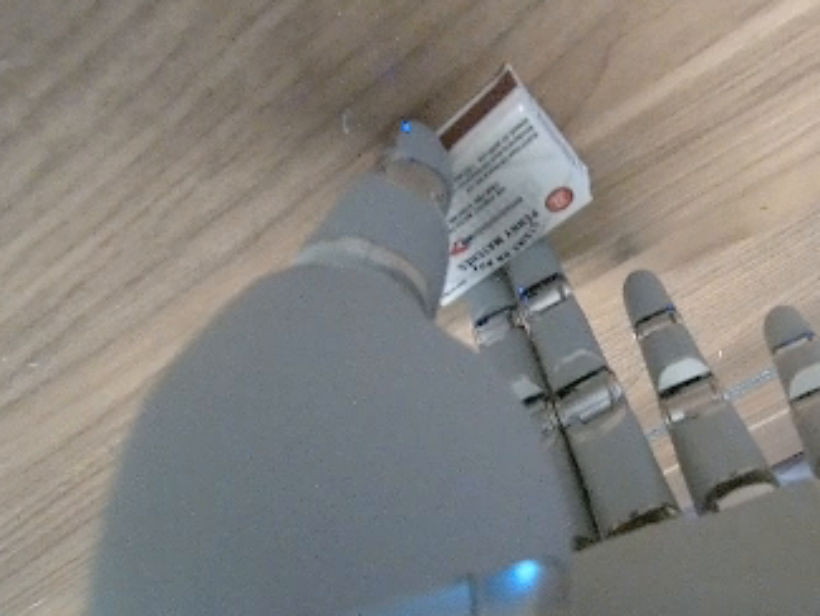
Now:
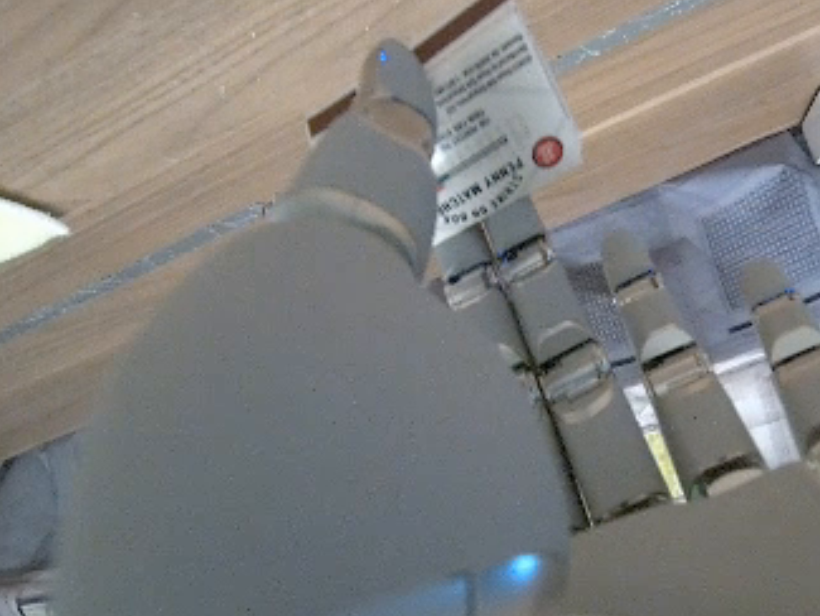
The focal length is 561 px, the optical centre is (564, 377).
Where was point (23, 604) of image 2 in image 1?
out of view
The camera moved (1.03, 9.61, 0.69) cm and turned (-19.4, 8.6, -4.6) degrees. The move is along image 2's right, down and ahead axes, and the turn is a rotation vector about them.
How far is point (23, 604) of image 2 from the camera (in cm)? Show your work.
Same point in image 1: out of view, so can't triangulate
Depth by eye ≈ 71.3 cm
